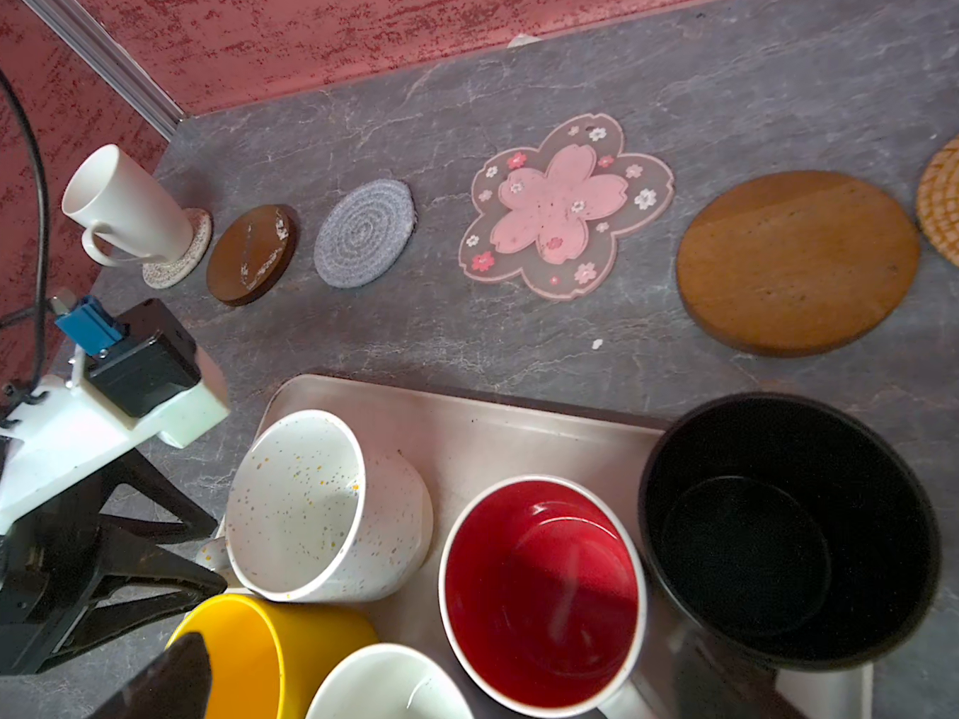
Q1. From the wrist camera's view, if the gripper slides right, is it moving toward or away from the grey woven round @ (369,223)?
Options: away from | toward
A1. away from

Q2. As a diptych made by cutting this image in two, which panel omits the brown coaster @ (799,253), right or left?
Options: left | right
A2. left

